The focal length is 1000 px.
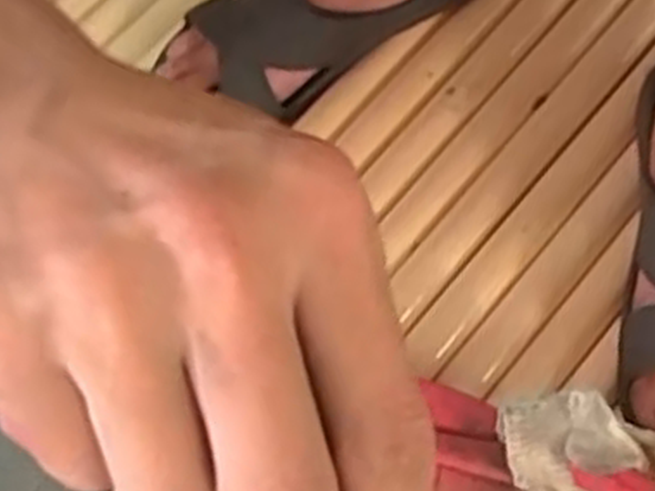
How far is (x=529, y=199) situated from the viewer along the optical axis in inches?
23.89

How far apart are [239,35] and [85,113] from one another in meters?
0.445

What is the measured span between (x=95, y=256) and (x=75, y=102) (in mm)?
52

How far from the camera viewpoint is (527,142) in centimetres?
62.0

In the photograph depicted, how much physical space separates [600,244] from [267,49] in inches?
9.14

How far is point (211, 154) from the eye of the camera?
0.172 metres

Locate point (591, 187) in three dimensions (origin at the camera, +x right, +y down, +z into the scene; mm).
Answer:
(157, -35, 606)

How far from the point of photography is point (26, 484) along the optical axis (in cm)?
57.3

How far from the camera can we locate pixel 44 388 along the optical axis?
0.167 metres

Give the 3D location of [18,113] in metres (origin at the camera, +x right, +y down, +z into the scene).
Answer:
(-0.063, -0.027, 0.198)

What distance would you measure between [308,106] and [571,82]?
167mm

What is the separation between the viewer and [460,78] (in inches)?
25.01

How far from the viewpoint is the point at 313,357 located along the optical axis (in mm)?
174

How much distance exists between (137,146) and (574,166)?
0.473 m

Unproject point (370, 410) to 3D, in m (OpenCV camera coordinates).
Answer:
(0.007, 0.029, 0.174)

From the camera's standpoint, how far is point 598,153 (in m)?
0.617

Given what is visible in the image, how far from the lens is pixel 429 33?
65.1 cm
